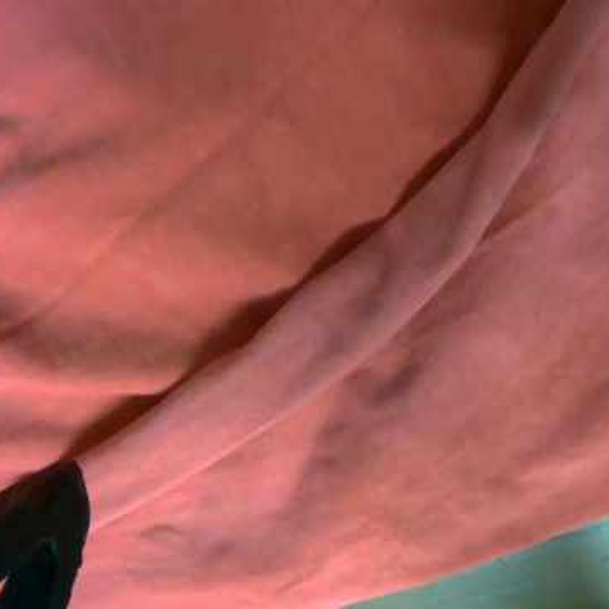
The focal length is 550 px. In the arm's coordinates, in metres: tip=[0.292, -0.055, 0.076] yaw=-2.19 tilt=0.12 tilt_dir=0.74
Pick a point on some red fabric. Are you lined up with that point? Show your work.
Red fabric: pixel (347, 263)
Going straight down, the gripper lands at: (383, 320)
Error right in the picture ≈ -0.012 m
Error up in the picture ≈ 0.013 m
Picture right, in the arm's axes = (cos(yaw), sin(yaw)) = (cos(-2.19), sin(-2.19)) = (-0.580, -0.814)
Picture up, in the arm's axes = (-sin(yaw), cos(yaw)) = (0.814, -0.580)
Move = error right * picture right + error up * picture up = -0.012 * (-0.580, -0.814) + 0.013 * (0.814, -0.580) = (0.018, 0.002) m
Goal = tip + move = (0.292, -0.055) + (0.018, 0.002) = (0.310, -0.053) m
Length of the move = sqrt(0.018^2 + 0.002^2) = 0.018 m
Lined up (within 0.02 m)? 0.018 < 0.02, so yes
